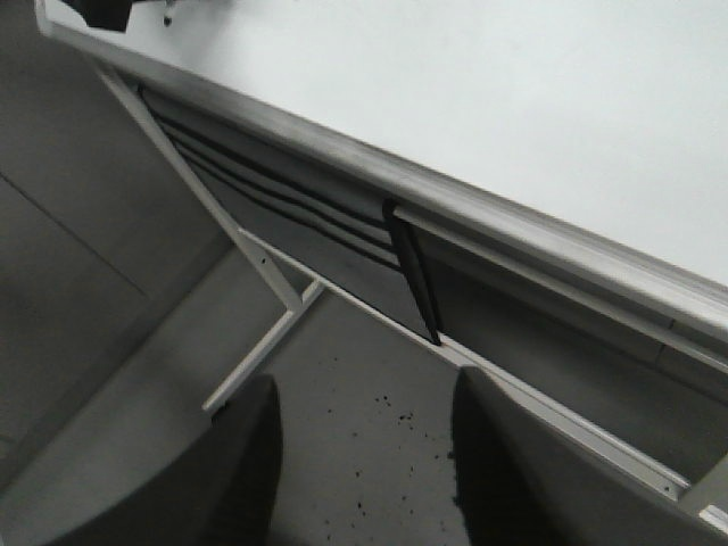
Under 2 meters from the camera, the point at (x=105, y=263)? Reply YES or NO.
YES

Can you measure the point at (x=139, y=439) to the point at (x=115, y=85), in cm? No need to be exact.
81 centimeters

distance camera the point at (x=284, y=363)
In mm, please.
1238 millimeters

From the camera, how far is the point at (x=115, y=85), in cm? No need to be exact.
71 centimeters

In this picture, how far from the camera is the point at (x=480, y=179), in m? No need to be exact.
0.32 meters

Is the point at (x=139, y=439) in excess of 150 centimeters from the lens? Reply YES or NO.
NO

